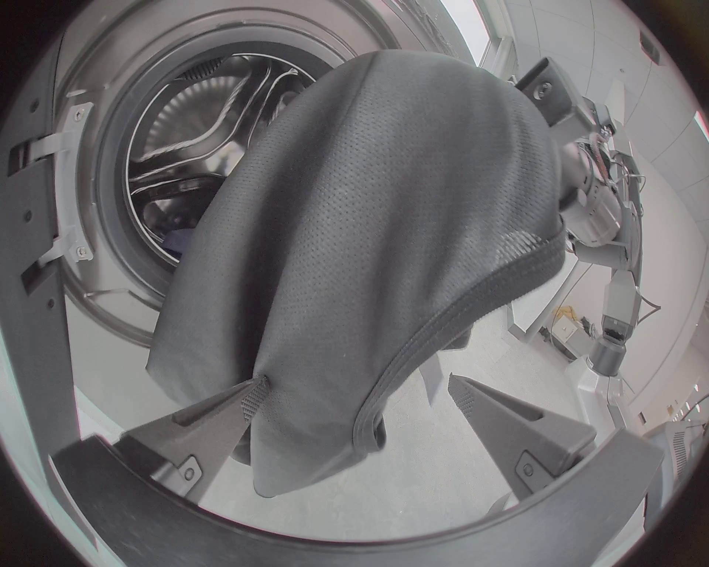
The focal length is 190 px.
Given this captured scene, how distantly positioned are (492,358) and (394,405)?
2.673 ft

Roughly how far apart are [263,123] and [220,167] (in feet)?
0.42

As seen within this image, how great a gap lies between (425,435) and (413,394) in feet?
0.46

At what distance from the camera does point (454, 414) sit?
53.8cm

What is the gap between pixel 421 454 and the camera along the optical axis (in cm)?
39.4

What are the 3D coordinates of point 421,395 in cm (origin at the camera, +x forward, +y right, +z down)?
(57.1, 22.9, 38.1)

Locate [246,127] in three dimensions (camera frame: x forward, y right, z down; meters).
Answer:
(0.291, -0.217, -0.317)

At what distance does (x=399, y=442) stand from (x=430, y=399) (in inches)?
8.30

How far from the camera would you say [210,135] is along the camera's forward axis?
0.26 meters

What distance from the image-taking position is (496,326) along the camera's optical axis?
1.35 m

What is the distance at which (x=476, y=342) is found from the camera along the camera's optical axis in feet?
3.32

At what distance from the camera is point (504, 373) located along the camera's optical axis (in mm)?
848

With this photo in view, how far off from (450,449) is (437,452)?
2.24 inches

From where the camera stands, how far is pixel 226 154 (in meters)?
0.30

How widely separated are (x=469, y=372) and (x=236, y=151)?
1.13 m

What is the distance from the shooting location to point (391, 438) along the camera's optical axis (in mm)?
420

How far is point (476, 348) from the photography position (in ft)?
3.14

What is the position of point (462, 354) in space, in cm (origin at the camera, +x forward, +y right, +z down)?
(85.8, 55.1, 36.1)
